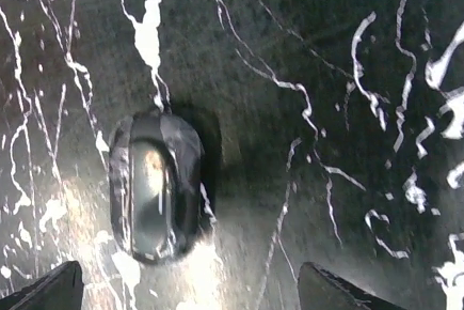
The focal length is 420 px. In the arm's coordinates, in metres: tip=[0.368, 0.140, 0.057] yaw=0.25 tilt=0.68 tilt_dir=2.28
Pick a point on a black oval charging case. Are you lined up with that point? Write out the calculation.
Black oval charging case: at (156, 149)
Going straight down, the gripper lands at: (221, 232)
Error right in the picture ≈ -0.020 m
Error up in the picture ≈ 0.040 m
Picture right, in the arm's axes = (cos(yaw), sin(yaw)) = (cos(0.25), sin(0.25)) = (0.969, 0.247)
Picture up, in the arm's axes = (-sin(yaw), cos(yaw)) = (-0.247, 0.969)
Move = error right * picture right + error up * picture up = -0.020 * (0.969, 0.247) + 0.040 * (-0.247, 0.969) = (-0.029, 0.034) m
New position = tip + move = (0.368, 0.140) + (-0.029, 0.034) = (0.339, 0.174) m
Length of the move = sqrt((-0.029)^2 + 0.034^2) = 0.045 m
Lined up (within 0.02 m)? 0.045 >= 0.02, so no
